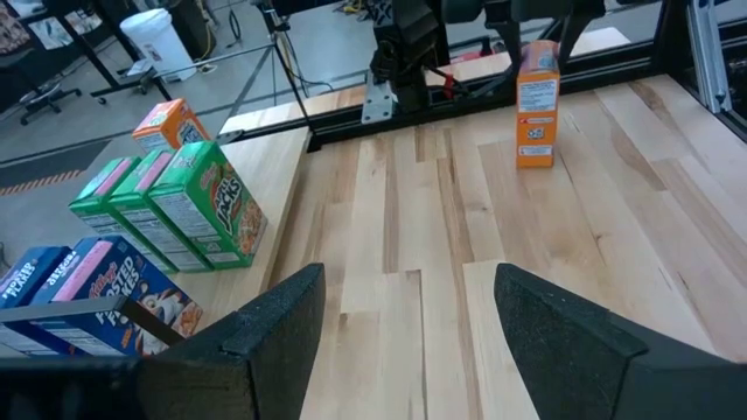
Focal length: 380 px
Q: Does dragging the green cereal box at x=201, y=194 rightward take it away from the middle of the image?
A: no
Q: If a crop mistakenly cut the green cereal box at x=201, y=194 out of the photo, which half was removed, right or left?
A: left
